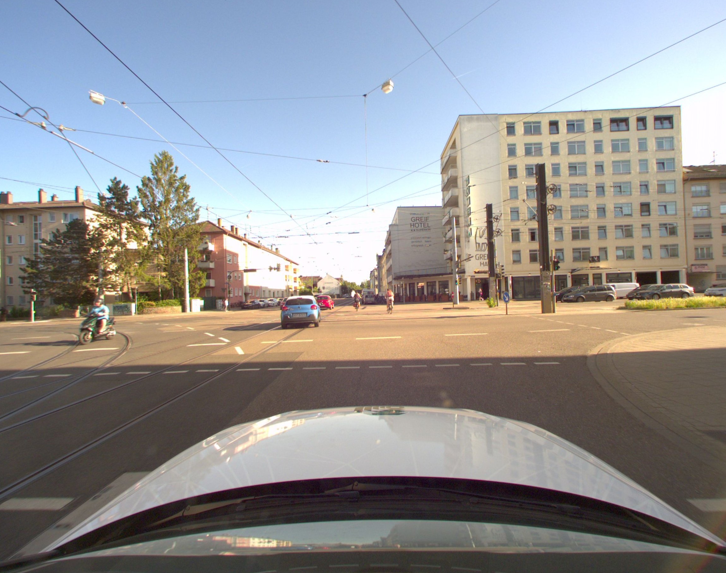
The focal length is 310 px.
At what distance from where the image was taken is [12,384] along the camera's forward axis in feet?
19.1

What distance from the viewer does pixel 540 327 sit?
437 inches

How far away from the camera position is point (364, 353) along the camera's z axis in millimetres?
7496

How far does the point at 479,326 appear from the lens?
40.0 feet

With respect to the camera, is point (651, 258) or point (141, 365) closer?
point (141, 365)

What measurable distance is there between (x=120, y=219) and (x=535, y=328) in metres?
44.5

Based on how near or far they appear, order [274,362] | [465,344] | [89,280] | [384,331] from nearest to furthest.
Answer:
1. [274,362]
2. [465,344]
3. [384,331]
4. [89,280]

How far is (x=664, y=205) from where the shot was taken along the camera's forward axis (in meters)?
39.0

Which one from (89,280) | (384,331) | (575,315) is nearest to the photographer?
(384,331)

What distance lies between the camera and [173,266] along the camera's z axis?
131 feet

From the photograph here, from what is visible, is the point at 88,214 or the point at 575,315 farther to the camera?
the point at 88,214

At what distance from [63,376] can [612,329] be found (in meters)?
14.6

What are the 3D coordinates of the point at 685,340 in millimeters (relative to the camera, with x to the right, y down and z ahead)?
(8381, 1371, 7623)

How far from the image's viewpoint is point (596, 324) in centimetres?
1119

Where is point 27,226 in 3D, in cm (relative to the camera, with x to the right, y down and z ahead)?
(-4587, -813, 4414)

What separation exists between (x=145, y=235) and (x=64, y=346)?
3458cm

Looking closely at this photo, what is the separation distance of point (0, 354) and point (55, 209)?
156 feet

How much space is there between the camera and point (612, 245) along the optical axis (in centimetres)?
3888

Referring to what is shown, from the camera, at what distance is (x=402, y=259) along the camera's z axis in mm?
51948

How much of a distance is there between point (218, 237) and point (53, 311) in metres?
21.0

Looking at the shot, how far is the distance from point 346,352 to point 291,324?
7.13m

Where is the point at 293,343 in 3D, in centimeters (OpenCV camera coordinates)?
(-210, 171, 943)

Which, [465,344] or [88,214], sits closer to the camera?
[465,344]
